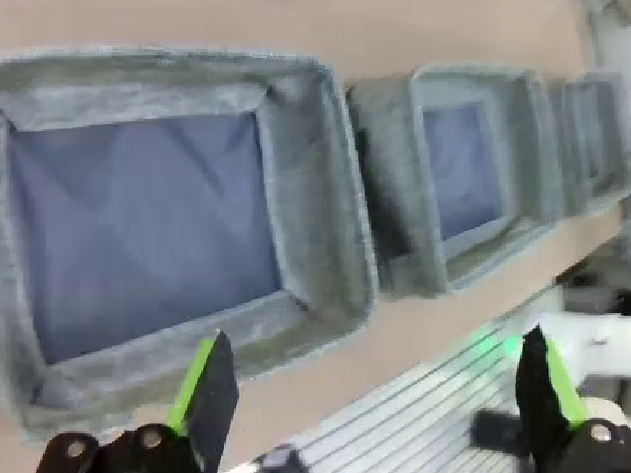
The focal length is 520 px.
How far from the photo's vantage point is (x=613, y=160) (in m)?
0.879

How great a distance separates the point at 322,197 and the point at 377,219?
0.280ft

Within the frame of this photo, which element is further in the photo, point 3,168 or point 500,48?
point 500,48

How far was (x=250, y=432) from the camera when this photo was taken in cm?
42.7

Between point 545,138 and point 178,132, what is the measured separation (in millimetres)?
473

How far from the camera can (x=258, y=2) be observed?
442 mm

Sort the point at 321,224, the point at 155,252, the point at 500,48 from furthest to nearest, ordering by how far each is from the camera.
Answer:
the point at 500,48 → the point at 321,224 → the point at 155,252

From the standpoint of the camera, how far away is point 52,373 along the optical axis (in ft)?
1.059

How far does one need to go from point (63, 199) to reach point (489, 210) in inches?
19.86

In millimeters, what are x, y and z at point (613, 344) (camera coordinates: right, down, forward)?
(525, 199, 810)

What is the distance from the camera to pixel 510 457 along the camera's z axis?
3.108 feet

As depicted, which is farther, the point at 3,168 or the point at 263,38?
the point at 263,38

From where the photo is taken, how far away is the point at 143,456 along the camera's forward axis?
3.63 inches

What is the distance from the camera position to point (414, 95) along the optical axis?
429mm

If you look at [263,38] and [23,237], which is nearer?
[23,237]

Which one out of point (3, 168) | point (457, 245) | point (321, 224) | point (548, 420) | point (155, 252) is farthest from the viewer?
point (457, 245)

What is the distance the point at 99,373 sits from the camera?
0.345 meters

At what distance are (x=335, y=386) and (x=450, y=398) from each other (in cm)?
42.1

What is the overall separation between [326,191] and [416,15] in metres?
0.300

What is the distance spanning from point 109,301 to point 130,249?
0.133 ft

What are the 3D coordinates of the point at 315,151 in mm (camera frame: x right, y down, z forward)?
(0, -71, 432)

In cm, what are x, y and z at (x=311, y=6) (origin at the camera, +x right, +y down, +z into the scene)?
(-0.6, -22.7, 48.2)

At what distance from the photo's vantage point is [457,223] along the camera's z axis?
0.603m
